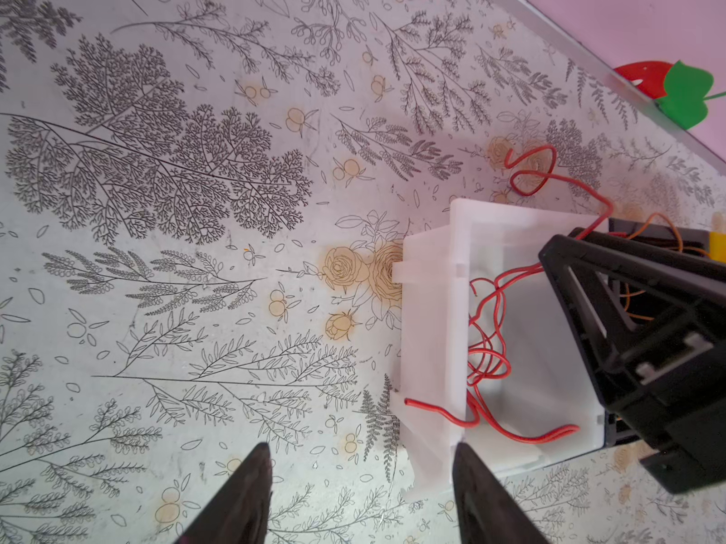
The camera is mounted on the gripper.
further back: the spot at (657, 384) or the spot at (150, 524) ... spot at (150, 524)
the spot at (623, 16) vs the spot at (463, 292) depth delta (cm) ... 14
closest between the spot at (625, 114) and the spot at (208, 269) ... spot at (208, 269)
the spot at (3, 201) distance from lens (cm) ... 16
spatial distance the spot at (657, 384) to the spot at (150, 524) (cm) ... 27
straight-line distance the spot at (463, 292) to the spot at (208, 269) (cm) ... 15
the spot at (625, 114) distance from the spot at (623, 16) (cm) ... 8
